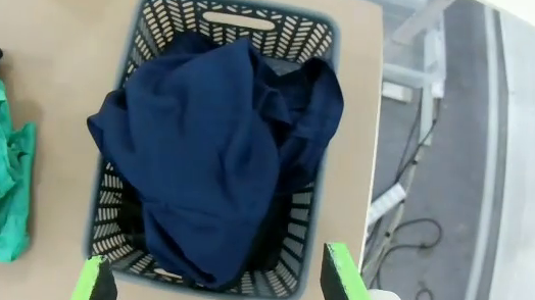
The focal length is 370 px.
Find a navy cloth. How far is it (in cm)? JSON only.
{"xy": [211, 134], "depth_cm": 30.1}
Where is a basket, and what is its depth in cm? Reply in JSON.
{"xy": [291, 36], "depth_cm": 41.9}
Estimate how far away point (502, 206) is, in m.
1.292
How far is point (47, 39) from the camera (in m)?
0.490
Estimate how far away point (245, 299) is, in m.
0.337
